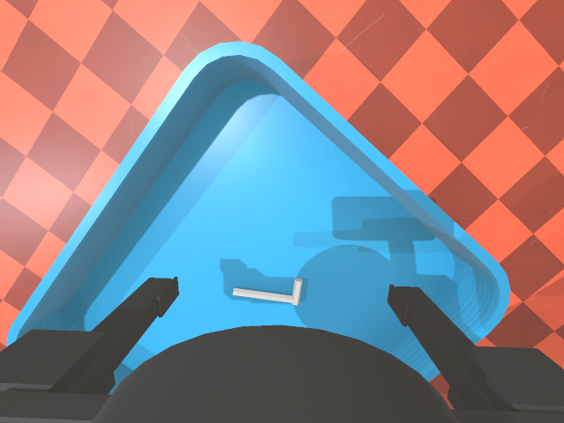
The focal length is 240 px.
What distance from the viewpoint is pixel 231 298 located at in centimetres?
16.8

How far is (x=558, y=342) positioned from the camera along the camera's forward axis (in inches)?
6.79

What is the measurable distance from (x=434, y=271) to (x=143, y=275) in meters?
0.197

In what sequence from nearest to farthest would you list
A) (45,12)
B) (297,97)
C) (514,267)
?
(297,97) → (45,12) → (514,267)

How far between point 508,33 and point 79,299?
316mm

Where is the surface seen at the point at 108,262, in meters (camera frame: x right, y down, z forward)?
(-0.119, 0.035, 0.164)

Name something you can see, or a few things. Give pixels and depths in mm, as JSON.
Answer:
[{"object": "tray", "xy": [263, 223], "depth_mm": 156}, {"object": "hex key", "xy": [271, 295], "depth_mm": 162}]

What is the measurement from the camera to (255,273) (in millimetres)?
163

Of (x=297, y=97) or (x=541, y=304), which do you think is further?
(x=541, y=304)

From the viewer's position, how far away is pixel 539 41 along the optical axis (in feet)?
0.437

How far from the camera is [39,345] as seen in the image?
6.3 cm

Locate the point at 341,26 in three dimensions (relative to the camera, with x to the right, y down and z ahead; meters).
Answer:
(0.033, -0.103, 0.134)

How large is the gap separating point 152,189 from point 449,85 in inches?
7.42

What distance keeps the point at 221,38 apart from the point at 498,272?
0.639ft

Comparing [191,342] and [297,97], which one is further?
[297,97]

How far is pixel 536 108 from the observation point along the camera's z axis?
5.53 inches

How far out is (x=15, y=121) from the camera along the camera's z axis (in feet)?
0.488

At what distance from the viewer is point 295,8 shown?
0.133 metres
